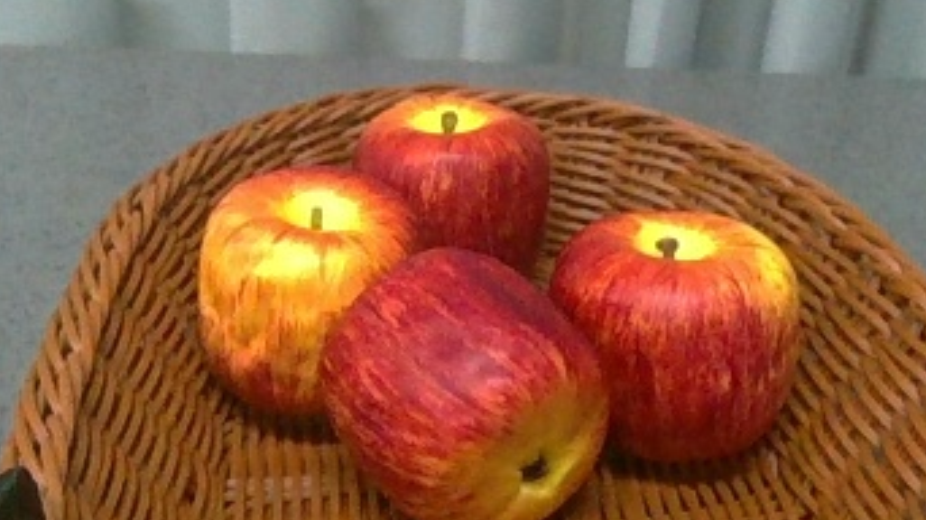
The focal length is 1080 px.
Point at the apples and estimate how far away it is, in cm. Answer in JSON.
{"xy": [464, 394], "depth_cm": 25.3}
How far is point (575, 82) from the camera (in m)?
0.63
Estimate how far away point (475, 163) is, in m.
0.35
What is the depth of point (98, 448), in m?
0.26
